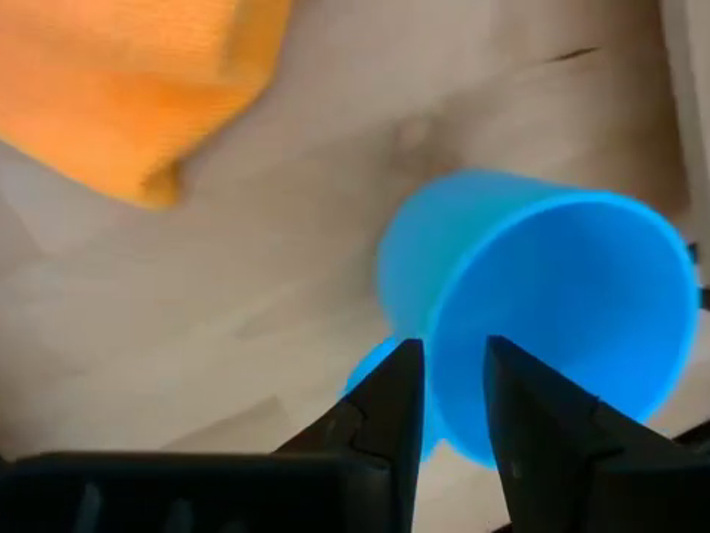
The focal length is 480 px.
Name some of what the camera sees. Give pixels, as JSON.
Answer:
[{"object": "handle", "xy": [364, 367]}]

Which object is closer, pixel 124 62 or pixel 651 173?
pixel 124 62

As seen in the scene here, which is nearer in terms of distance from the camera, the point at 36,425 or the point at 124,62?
the point at 124,62

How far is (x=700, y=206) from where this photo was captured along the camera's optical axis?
182 millimetres

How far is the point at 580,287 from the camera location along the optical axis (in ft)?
0.554

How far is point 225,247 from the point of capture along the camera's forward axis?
19.2cm

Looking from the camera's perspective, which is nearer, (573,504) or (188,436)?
(573,504)

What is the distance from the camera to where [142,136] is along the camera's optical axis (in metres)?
0.150

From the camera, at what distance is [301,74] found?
0.176m

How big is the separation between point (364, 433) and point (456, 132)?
0.154m

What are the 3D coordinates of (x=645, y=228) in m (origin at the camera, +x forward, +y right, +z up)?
(0.129, 0.083, 0.011)

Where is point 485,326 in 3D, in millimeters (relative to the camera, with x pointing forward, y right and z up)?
(196, 55, -25)

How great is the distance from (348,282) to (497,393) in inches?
4.90

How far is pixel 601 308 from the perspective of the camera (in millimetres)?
160

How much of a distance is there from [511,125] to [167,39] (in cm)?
13.0

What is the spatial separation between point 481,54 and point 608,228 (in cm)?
8.6

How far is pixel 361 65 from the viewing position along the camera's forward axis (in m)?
0.178

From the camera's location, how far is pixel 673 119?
0.202 m
